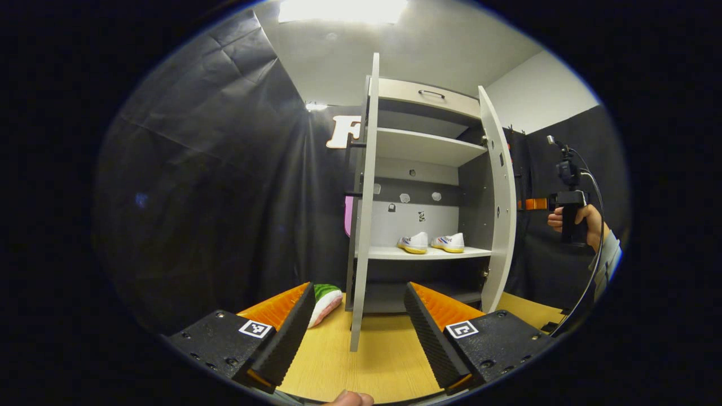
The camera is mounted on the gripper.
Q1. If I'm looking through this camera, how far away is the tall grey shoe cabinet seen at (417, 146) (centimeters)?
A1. 68.9

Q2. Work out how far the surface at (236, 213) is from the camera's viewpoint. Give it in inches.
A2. 21.5

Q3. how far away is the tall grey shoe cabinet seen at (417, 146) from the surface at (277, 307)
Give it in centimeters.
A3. 74.9

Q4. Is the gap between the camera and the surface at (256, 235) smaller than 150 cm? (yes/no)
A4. Yes.

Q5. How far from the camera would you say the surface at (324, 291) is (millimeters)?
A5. 614

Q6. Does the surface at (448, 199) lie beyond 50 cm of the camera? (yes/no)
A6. Yes.

